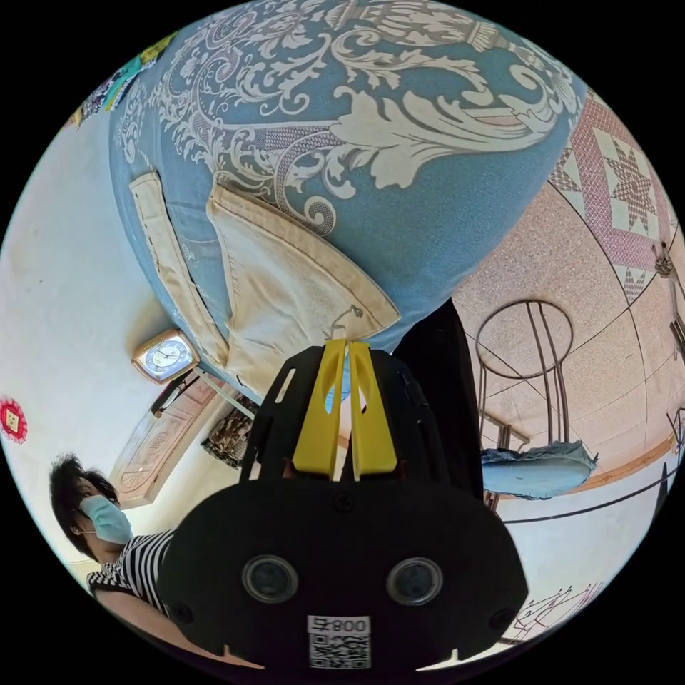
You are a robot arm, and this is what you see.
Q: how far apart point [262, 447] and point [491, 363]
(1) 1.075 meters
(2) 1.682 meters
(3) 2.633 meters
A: 1
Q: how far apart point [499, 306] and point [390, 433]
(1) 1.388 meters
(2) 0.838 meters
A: 2
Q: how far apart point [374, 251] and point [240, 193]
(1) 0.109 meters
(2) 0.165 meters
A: 2
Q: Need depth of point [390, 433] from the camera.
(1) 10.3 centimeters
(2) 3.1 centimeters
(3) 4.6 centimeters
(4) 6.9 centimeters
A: 4
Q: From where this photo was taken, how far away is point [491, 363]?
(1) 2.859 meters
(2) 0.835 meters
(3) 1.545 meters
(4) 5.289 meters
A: 2
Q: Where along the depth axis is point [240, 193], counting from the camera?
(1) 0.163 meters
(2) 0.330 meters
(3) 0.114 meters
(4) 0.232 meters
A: 1
